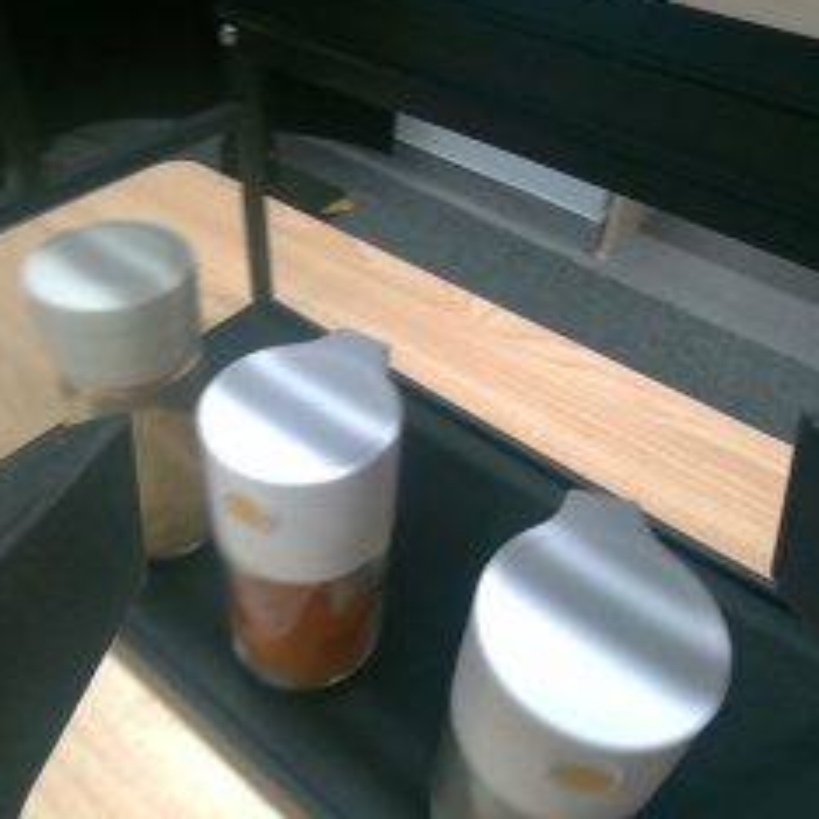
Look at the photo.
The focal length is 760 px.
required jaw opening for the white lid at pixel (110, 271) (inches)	2.1
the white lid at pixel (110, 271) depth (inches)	10.2
